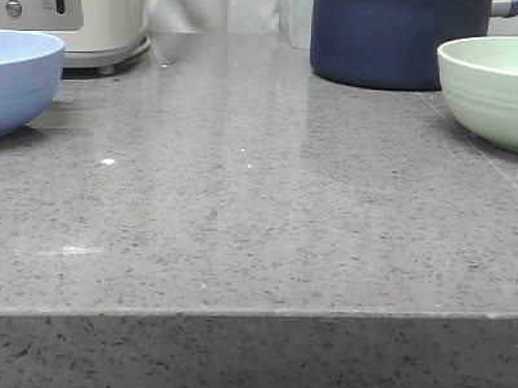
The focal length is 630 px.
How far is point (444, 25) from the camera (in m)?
0.525
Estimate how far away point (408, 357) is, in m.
0.252
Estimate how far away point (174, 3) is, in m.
0.880
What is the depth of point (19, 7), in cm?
55.2
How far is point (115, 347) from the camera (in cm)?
25.0
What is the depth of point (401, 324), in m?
0.245
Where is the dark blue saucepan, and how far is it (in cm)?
(368, 37), 53.3 cm
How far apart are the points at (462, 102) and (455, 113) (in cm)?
1.4
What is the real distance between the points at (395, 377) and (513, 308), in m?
0.053
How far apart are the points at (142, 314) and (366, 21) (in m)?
0.378
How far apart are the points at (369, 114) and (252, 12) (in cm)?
32.9
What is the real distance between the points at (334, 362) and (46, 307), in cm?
11.5
